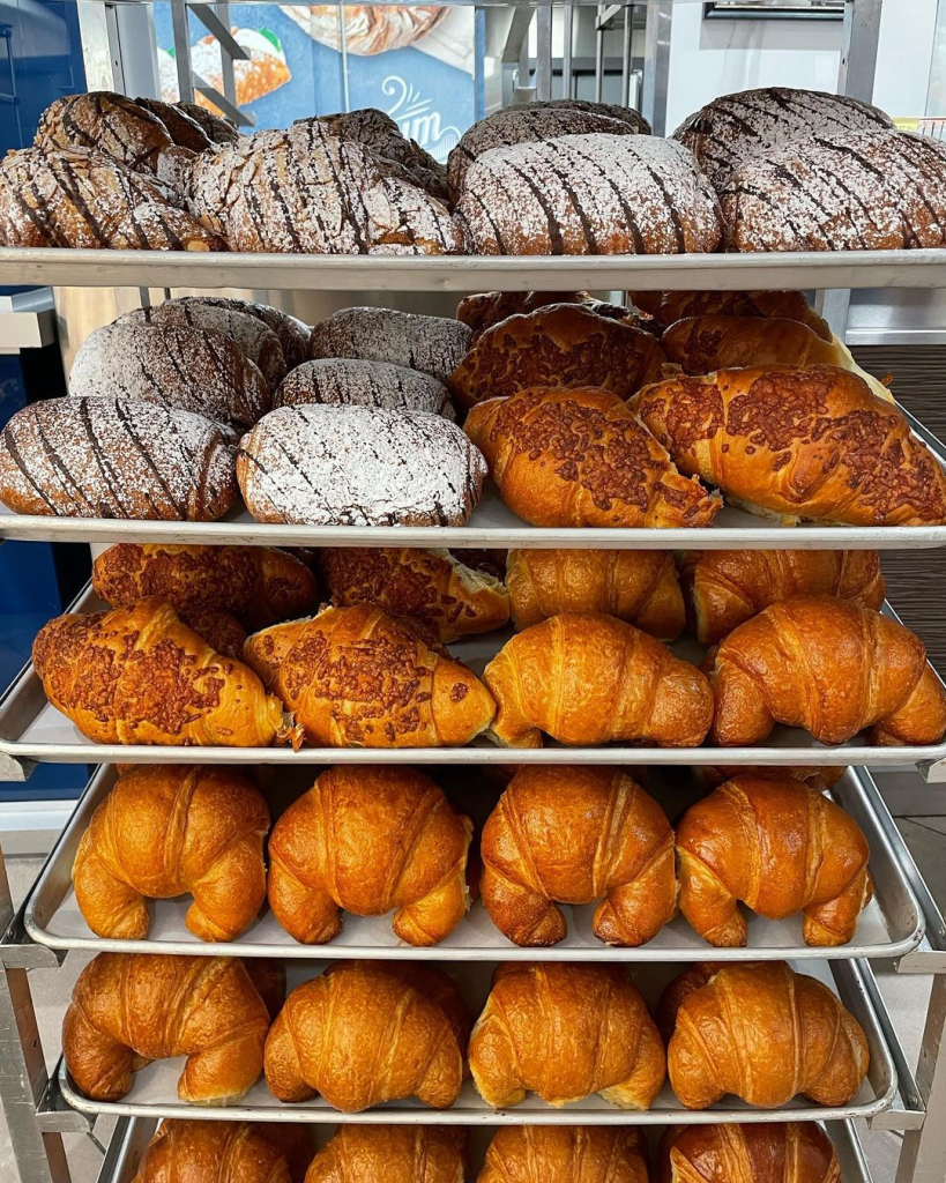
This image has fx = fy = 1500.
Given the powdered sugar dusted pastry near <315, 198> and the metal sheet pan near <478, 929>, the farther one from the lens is the metal sheet pan.
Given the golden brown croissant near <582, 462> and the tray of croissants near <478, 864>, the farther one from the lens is the tray of croissants.
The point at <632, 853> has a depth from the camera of 107.4 cm.
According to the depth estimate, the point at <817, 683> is 103.8 cm from the camera.
